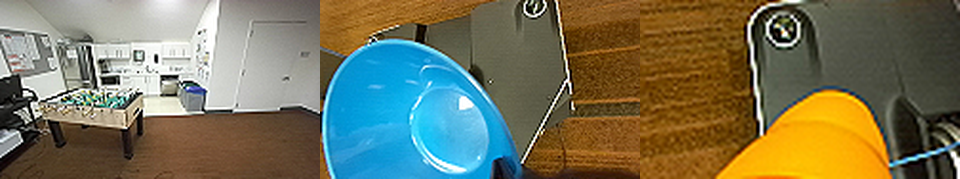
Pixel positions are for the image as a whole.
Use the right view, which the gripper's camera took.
Quick one: depth of the surface at [690, 94]? Roughly is fine.
Answer:
It's about 0.69 m away.
Quick one: depth of the orange bowl seen at [801, 174]? Roughly is fine.
Answer:
It's about 0.09 m away.
Quick one: depth of the surface at [918, 152]? Roughly is fine.
Answer:
It's about 0.38 m away.
Quick one: depth of the surface at [936, 134]? Roughly is fine.
Answer:
It's about 0.36 m away.
Quick one: depth of the surface at [875, 137]? Roughly is fine.
Answer:
It's about 0.13 m away.
Quick one: depth of the surface at [816, 155]? Roughly is fine.
Answer:
It's about 0.10 m away.
The surface at [921, 19] closer than the surface at [767, 109]?
Answer:
no
Between the surface at [875, 137] and the orange bowl seen at [801, 174], what's the distance? Roughly is fine.
Answer:
Around 0.06 m, point to point.
